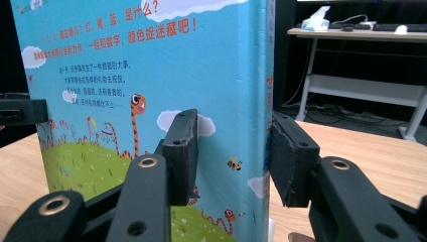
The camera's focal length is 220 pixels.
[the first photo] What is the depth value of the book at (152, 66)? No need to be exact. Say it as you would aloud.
eleven centimetres
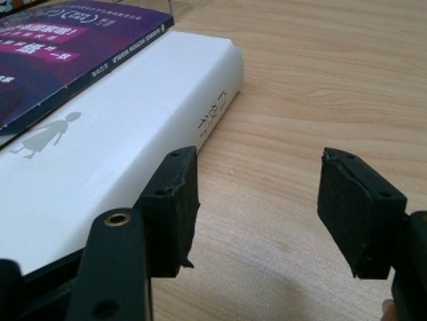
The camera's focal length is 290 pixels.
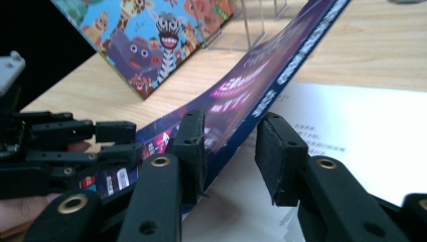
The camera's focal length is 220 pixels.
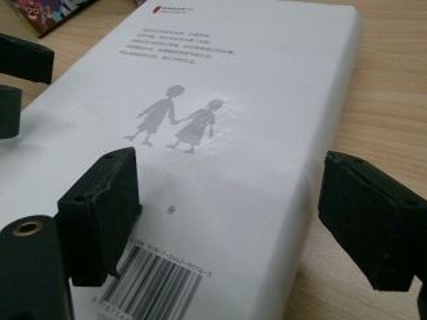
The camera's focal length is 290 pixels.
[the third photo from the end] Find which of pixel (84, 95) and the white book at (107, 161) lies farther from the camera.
pixel (84, 95)
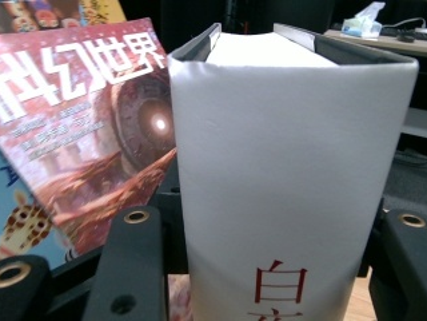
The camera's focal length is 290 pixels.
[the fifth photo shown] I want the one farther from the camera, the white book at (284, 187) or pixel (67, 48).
pixel (67, 48)
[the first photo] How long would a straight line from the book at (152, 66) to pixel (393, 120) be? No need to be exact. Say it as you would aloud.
two hundred twenty-seven centimetres
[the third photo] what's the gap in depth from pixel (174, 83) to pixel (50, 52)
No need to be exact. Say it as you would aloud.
fifty centimetres
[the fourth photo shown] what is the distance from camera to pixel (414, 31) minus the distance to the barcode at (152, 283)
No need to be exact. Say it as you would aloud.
thirteen centimetres
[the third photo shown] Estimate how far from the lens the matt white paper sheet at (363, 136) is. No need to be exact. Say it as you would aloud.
fourteen centimetres
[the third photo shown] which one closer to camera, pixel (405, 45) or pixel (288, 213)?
pixel (288, 213)
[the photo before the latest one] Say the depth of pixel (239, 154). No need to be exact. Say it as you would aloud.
eleven centimetres
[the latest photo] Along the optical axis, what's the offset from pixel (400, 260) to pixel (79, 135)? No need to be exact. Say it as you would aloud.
sixteen centimetres
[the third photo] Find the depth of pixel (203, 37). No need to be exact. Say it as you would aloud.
thirty-three centimetres
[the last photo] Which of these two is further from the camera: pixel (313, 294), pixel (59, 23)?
pixel (59, 23)
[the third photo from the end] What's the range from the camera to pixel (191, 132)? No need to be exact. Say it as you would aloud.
nine centimetres
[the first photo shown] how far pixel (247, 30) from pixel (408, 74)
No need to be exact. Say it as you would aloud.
one hundred ninety-eight centimetres
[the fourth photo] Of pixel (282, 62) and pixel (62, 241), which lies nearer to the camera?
pixel (62, 241)
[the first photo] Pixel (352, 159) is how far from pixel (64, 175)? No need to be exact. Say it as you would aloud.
forty-five centimetres
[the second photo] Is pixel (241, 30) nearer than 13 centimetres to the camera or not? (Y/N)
N
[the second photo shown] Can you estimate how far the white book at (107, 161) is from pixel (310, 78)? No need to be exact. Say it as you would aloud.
seventeen centimetres
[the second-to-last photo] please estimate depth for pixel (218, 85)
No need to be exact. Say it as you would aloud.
fourteen centimetres
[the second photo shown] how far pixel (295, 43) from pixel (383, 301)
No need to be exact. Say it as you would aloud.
twenty-three centimetres
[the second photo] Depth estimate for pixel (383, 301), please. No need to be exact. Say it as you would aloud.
eleven centimetres
